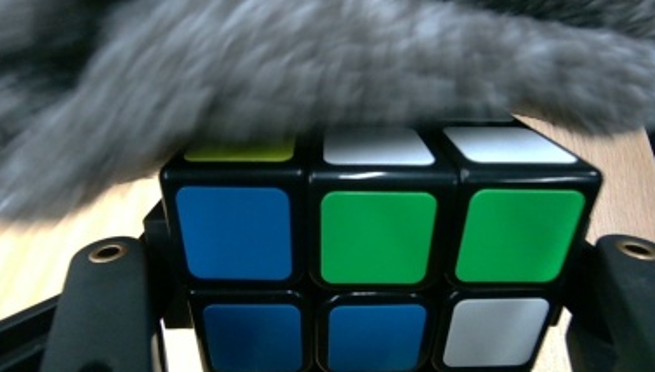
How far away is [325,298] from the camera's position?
0.071 meters

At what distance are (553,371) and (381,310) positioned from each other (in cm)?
11.4

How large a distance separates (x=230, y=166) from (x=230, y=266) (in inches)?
0.75

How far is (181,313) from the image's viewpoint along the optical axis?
76 millimetres

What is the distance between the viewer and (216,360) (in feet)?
0.250

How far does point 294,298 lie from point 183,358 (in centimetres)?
13.1

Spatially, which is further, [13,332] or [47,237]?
[47,237]

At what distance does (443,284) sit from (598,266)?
28 millimetres

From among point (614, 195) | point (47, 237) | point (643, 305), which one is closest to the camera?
point (643, 305)

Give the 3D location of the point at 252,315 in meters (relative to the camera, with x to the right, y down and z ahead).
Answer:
(-0.014, 0.025, 0.072)

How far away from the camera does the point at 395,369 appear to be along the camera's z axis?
7.7 centimetres

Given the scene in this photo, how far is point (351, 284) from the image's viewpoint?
0.069m

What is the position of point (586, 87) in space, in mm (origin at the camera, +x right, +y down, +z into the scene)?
(52, -20, 75)

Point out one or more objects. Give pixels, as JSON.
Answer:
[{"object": "grey fuzzy cloth", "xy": [303, 58]}]

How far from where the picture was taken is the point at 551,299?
70 mm

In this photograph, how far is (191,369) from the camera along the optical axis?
0.169 metres

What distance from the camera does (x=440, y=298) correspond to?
0.231 feet

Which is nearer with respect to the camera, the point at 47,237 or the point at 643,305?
the point at 643,305
